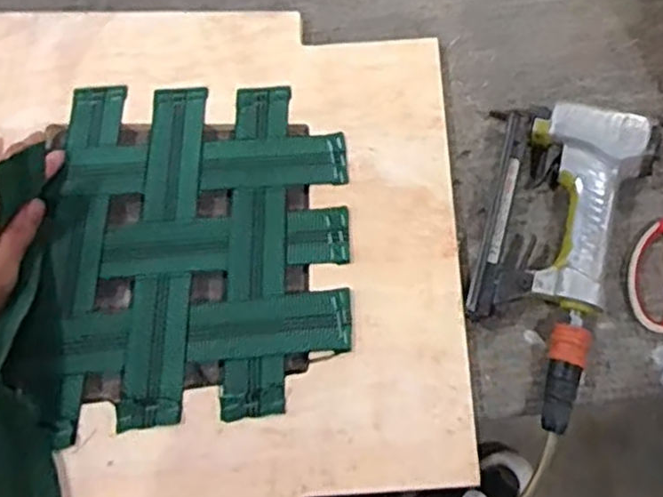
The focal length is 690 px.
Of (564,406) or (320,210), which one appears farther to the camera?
(320,210)

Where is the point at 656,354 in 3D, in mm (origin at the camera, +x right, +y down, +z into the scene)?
(250, 79, 524)

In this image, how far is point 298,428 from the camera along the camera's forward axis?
21.01 inches

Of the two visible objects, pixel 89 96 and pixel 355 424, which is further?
pixel 89 96

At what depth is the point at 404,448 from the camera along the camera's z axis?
523mm

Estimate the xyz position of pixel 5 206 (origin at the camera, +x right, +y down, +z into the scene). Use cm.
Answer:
(-24.9, -3.7, 56.8)

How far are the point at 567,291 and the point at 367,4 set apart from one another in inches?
13.13

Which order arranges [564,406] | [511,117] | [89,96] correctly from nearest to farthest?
1. [564,406]
2. [511,117]
3. [89,96]

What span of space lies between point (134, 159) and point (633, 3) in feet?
1.598

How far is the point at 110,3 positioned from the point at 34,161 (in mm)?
208

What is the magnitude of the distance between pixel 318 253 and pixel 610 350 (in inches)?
9.41

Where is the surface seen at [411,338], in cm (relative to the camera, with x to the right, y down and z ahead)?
(6.3, 6.5, 54.3)

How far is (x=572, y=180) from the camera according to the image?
0.540m

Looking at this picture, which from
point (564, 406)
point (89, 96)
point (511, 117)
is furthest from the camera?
point (89, 96)

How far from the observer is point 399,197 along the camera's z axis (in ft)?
1.876

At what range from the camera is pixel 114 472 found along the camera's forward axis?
0.542 metres

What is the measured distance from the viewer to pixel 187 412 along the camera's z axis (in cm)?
54.7

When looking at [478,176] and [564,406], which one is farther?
[478,176]

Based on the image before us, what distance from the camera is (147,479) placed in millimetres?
539

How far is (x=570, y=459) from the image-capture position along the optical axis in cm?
96.8

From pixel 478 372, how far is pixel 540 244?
11.4 cm

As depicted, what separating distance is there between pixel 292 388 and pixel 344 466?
66mm

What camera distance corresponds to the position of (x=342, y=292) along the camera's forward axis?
0.556 meters
